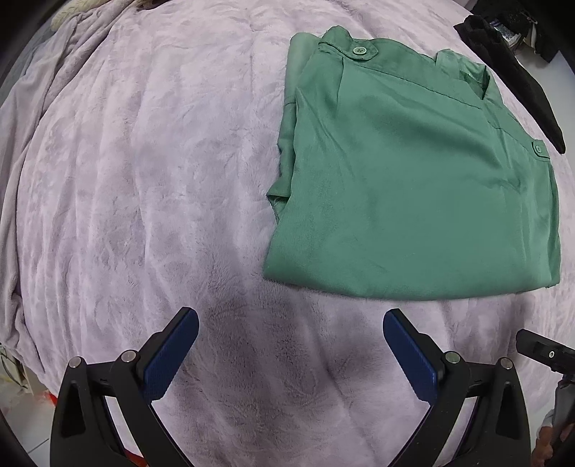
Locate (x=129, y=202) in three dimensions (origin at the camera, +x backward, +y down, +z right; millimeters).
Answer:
(-159, -38, -144)

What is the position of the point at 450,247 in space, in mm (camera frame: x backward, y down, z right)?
(-159, 2, 142)

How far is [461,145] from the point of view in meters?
0.177

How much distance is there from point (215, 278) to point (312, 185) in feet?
0.319

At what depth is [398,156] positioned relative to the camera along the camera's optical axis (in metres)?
0.165

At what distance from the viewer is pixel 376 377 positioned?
155mm

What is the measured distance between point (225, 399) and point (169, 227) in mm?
149

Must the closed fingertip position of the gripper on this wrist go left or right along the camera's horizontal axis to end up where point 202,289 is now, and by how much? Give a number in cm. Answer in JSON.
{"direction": "left", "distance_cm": 6.5}

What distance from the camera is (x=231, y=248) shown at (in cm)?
16.2

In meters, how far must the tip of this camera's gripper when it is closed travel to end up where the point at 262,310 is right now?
0.037

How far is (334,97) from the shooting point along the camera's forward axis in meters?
0.166

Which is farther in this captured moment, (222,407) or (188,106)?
(188,106)

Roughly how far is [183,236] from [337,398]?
18.5 cm

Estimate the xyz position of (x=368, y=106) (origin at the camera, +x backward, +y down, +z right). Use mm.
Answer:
(-169, -129, 73)

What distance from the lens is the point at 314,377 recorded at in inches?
6.08

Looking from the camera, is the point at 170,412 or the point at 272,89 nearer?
the point at 170,412

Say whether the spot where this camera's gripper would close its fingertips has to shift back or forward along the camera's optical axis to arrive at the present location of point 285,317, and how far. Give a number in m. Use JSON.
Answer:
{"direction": "forward", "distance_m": 0.028}

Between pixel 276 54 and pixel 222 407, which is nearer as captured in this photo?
pixel 222 407

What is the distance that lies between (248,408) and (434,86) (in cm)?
39.6

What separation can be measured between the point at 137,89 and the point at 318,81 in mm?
221

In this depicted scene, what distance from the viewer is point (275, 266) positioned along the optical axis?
0.487ft

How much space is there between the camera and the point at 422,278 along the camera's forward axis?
15.1cm

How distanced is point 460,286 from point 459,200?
8.4 centimetres

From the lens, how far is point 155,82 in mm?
178

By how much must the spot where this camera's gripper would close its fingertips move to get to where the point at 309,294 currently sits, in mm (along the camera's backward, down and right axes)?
(-33, 2, 15)
